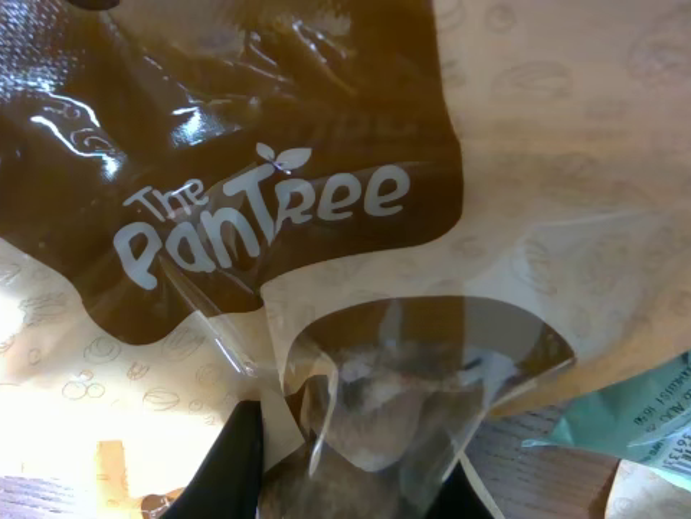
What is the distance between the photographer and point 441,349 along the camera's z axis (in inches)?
3.30

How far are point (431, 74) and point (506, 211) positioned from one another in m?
0.02

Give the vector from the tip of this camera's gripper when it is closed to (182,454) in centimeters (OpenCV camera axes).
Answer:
(-2.7, 0.9, 0.4)

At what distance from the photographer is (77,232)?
0.07 m

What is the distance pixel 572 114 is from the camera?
7.0cm

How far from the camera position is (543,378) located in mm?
90

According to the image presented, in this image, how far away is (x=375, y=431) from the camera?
0.07 m

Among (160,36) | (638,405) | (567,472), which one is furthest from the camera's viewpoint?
(567,472)

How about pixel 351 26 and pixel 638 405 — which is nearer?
pixel 351 26

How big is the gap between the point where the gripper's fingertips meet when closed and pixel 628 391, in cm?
6.7

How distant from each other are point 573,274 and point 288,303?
48 millimetres

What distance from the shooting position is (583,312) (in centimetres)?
8.3

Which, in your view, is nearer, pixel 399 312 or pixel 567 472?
pixel 399 312

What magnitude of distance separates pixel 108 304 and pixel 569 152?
77 mm

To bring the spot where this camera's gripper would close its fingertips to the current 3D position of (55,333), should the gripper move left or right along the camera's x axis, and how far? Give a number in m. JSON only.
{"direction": "left", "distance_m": 0.043}

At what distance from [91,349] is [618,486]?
15.2 centimetres

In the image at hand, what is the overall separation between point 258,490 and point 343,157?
57 millimetres

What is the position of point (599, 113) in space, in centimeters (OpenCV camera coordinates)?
(3.6, -2.1, 6.9)

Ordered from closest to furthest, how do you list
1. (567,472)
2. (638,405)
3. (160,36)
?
(160,36) → (638,405) → (567,472)

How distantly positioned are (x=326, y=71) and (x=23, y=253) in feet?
0.19

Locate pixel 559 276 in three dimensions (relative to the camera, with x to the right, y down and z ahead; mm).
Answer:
(35, 3, 81)

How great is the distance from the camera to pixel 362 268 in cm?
8.0

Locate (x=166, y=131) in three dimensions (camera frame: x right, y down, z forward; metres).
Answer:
(-0.027, -0.019, 0.069)

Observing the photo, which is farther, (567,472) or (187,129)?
(567,472)

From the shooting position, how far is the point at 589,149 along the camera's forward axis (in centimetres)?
7.1

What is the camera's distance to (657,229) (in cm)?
7.5

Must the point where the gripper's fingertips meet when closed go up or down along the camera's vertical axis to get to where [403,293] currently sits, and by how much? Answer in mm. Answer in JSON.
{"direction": "up", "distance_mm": 28}
